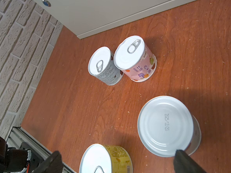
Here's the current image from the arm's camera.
- Camera-to-pixel x=27, y=108 range (millimeters)? Number only.
= 748
- Let me know the depth of pixel x=190, y=28. Report lengths in millimeters. Number only.
= 269
- What's the distance to pixel x=20, y=51 from the camera position (millimeters)? Number only.
= 710
